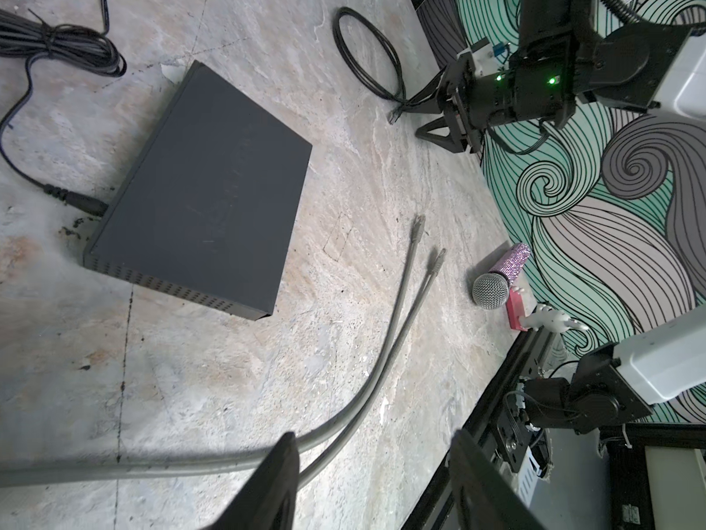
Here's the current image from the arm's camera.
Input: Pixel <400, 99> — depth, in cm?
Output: Its depth is about 46.2 cm.
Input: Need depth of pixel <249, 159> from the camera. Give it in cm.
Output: Estimated at 23.7 cm.
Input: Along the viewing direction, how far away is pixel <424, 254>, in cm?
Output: About 39.2 cm from the camera.
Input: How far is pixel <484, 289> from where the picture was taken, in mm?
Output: Roughly 419 mm from the viewpoint.
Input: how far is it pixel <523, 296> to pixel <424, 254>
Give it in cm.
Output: ~30.3 cm
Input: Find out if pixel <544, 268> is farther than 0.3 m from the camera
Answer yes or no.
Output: yes
